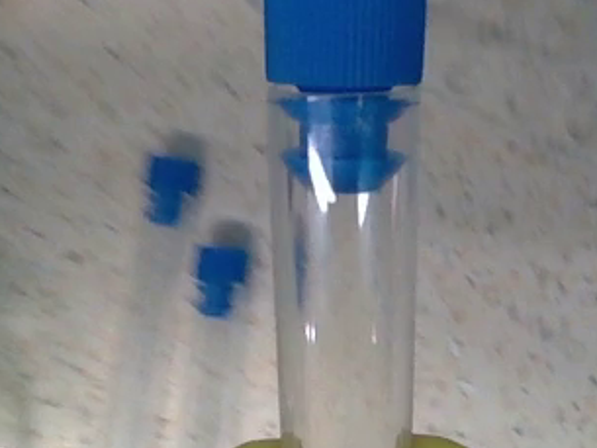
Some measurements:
how far past the spot at (488, 77) is the spot at (12, 81), depth-wise
=> 1.7 in
Less than 6 in from the camera: is that where the spot at (67, 2) is?
=> No
what is distance of the spot at (228, 73) to the camera
=> 9.4 in
Distance of the spot at (147, 384) relative to the spot at (67, 2)?
=> 5.0 in
What's the distance from my viewpoint to the spot at (147, 384)?
=> 9.4 in
